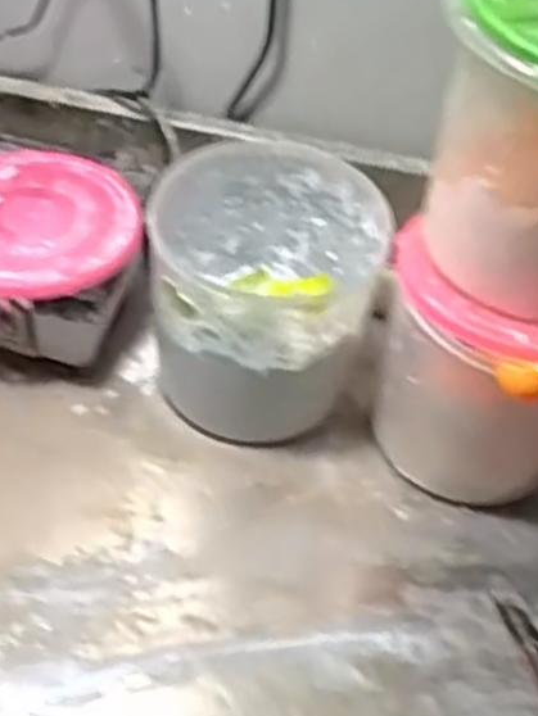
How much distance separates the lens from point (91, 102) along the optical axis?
77.9cm

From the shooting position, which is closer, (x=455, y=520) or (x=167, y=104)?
(x=455, y=520)

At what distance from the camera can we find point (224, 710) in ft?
1.858

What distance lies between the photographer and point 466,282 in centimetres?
57.1

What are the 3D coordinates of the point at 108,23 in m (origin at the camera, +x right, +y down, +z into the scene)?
(-0.122, -0.253, 0.745)

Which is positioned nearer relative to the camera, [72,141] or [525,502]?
[525,502]

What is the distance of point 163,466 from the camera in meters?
0.679

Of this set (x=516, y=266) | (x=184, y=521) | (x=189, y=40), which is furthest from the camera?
(x=189, y=40)

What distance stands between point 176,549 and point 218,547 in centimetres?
2.9

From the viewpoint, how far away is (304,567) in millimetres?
638

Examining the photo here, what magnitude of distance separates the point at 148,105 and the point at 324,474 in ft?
1.039

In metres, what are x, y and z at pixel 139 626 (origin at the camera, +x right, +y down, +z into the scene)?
(-0.081, 0.169, 0.598)

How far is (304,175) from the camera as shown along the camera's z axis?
0.688 meters

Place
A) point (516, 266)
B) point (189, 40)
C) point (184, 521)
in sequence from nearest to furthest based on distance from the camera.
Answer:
point (516, 266), point (184, 521), point (189, 40)

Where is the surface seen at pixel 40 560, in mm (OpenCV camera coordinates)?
(-148, 131, 616)

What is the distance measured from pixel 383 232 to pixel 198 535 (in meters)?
0.240

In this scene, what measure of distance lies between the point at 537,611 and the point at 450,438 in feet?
0.414

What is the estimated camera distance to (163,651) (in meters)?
0.584

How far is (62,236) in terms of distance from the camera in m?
0.676

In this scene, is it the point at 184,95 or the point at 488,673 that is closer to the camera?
the point at 488,673

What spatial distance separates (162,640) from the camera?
23.30 inches

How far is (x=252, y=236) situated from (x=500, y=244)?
24.1cm

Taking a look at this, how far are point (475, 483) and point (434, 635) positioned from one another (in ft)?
0.362
